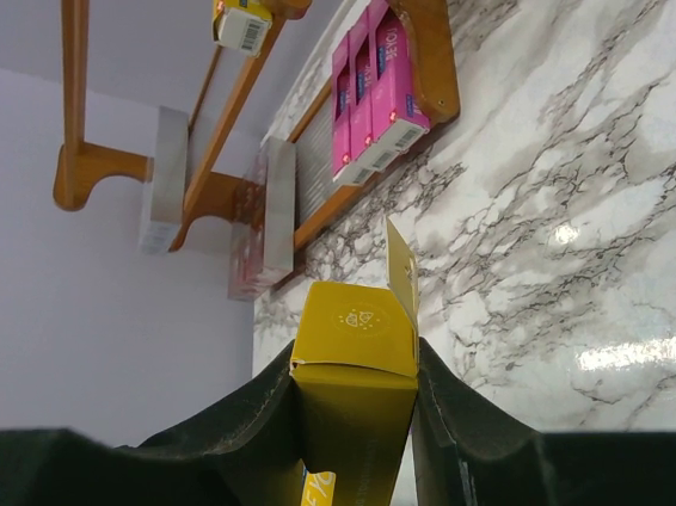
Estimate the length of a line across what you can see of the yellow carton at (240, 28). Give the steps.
Actual size ≈ 4.0 cm
Edges: (213, 28), (269, 28)
Apparent size = 269 − 213 = 56 px
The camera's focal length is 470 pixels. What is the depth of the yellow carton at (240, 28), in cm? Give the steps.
Distance from the camera = focal length × actual size ÷ apparent size = 470 × 4.0 ÷ 56 = 33.6 cm
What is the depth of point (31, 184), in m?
0.72
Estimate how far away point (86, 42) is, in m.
0.41
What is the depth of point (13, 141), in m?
0.72
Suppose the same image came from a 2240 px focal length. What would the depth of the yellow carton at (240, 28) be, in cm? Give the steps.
Distance from the camera = focal length × actual size ÷ apparent size = 2240 × 4.0 ÷ 56 = 160.0 cm
